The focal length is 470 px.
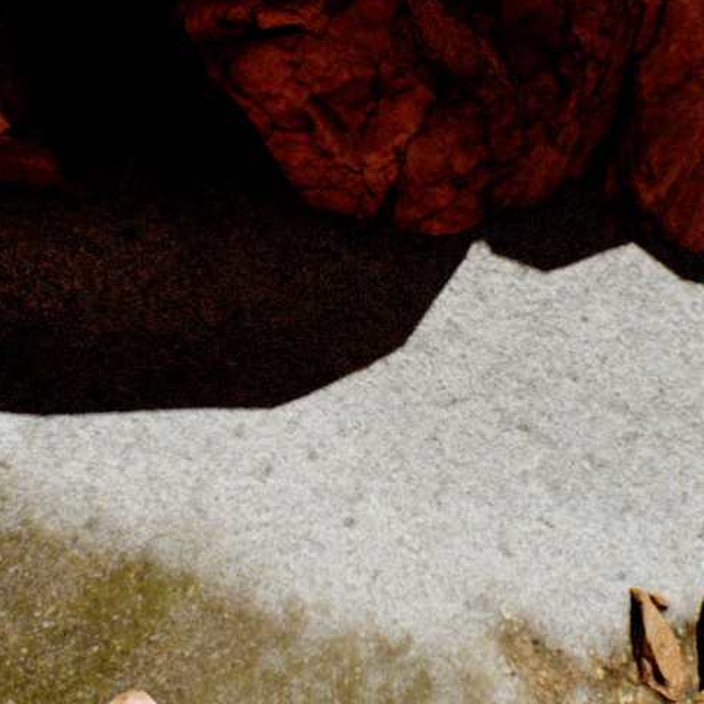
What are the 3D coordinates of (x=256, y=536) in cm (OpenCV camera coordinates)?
(-137, 270, 677)

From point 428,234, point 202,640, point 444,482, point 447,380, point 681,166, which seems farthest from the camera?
point 681,166

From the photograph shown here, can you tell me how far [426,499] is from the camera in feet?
24.4

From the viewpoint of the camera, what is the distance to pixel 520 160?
8643mm

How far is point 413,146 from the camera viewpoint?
27.5 feet

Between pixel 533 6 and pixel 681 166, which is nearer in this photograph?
pixel 533 6

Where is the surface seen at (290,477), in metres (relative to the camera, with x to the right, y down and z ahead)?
(-0.94, 1.97, 7.25)

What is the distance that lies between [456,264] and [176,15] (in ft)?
23.0

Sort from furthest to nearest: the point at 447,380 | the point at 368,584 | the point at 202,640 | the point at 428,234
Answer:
the point at 428,234 > the point at 447,380 > the point at 368,584 > the point at 202,640

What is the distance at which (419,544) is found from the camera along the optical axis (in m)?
7.06

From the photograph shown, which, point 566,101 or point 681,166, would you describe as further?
point 681,166

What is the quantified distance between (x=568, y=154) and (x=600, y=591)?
8356mm

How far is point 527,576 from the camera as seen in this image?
23.5 feet

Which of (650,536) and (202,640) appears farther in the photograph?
(650,536)

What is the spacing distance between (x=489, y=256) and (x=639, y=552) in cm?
614

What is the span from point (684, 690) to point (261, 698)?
22.9 ft

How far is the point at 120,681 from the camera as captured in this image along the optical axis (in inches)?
232

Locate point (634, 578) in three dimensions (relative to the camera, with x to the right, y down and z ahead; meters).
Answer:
(5.02, 4.01, 7.64)

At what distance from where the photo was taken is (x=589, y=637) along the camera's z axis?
276 inches

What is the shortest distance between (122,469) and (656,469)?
9482mm

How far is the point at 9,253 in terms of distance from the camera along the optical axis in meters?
7.92

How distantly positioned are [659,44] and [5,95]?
11232mm

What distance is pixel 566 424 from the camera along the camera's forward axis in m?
8.36
